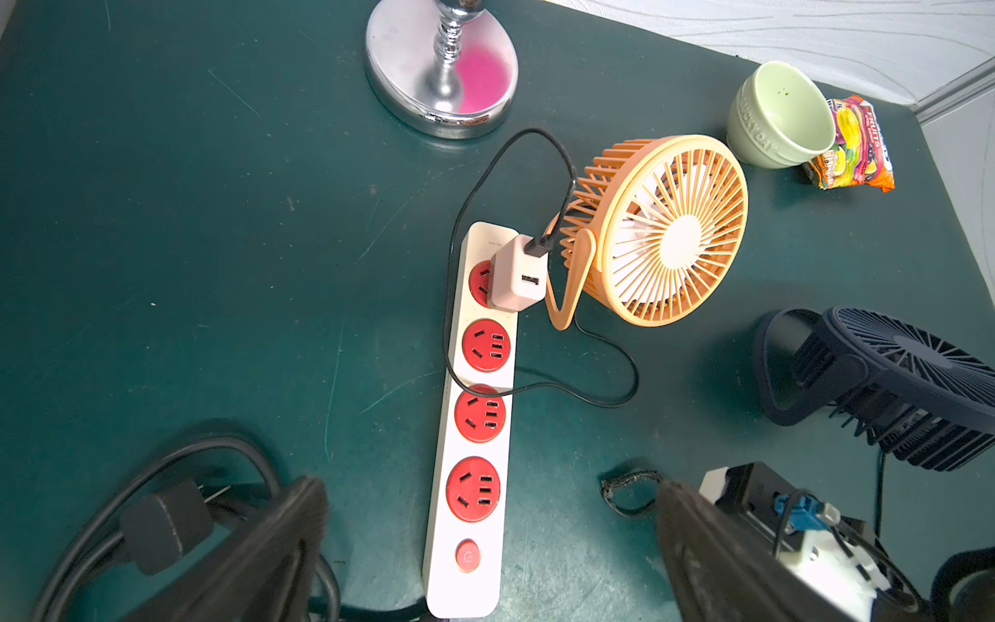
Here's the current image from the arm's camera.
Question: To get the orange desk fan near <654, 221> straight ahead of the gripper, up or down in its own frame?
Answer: up

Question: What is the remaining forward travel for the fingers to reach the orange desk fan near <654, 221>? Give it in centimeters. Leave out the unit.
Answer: 16.9

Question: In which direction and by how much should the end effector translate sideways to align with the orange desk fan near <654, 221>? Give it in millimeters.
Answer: 109 right

